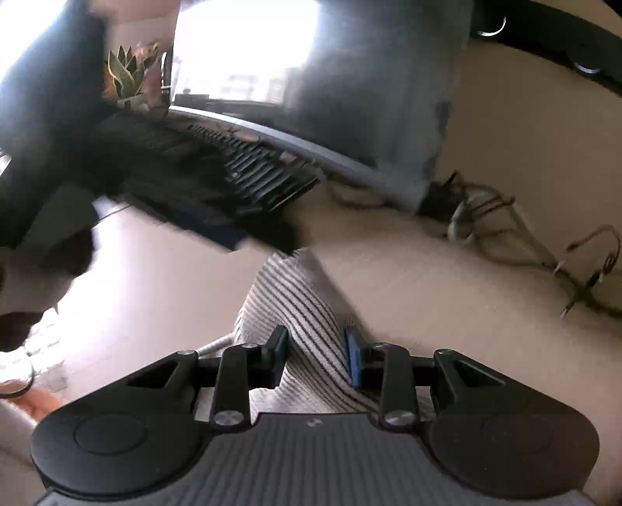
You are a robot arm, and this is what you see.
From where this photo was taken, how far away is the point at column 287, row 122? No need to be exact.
360 millimeters
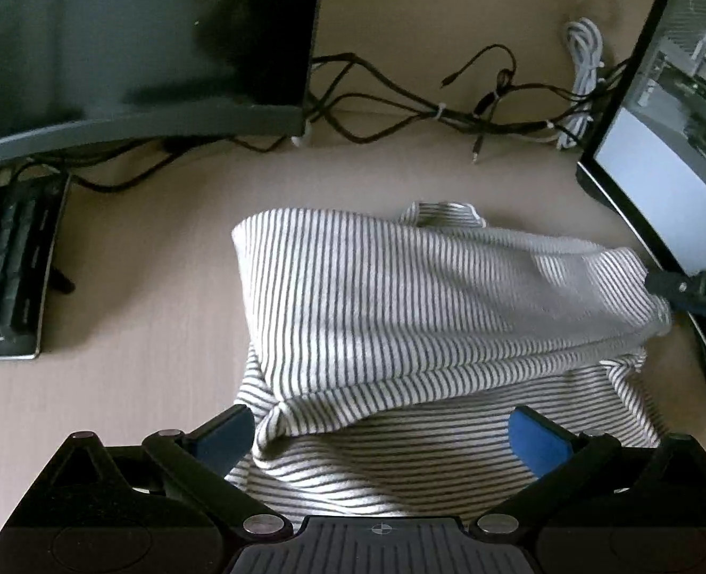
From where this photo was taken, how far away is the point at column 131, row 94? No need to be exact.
182 millimeters
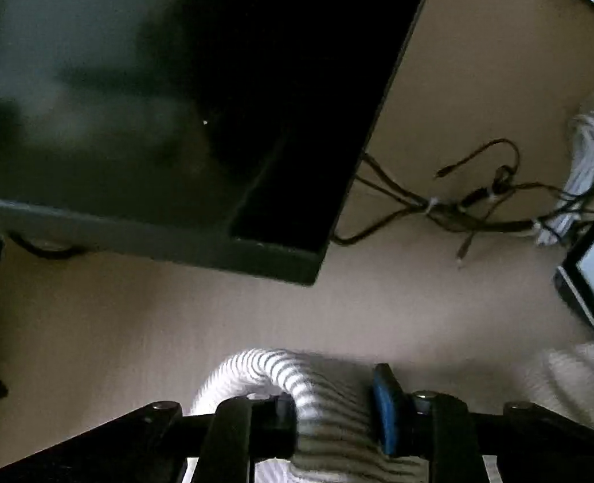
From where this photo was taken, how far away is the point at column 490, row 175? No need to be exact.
418 millimeters
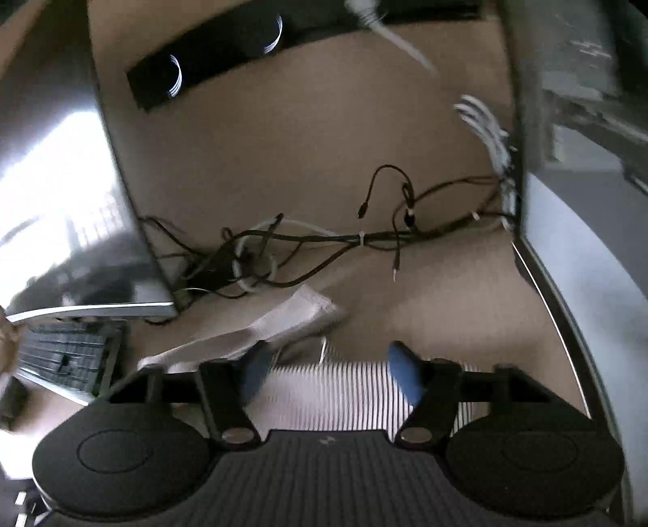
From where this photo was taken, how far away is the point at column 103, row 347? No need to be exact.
325 millimeters
